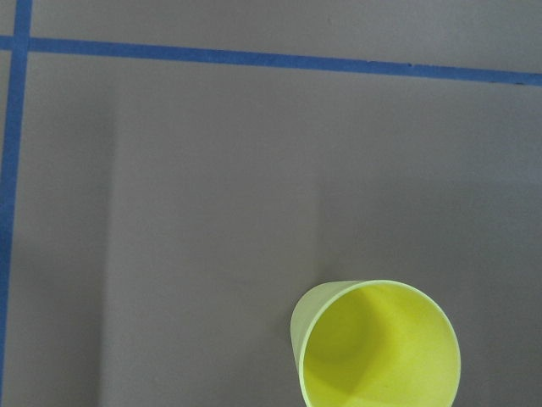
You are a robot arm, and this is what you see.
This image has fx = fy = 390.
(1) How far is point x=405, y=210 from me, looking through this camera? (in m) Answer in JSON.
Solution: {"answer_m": 0.275}
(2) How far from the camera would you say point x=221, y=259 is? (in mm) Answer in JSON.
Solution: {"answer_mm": 257}
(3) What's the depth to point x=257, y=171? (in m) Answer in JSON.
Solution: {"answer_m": 0.265}
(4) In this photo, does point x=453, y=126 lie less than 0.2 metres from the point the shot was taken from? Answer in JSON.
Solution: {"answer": false}
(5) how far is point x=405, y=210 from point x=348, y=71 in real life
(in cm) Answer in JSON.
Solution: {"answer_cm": 10.6}
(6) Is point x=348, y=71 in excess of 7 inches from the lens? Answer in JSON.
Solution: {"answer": true}
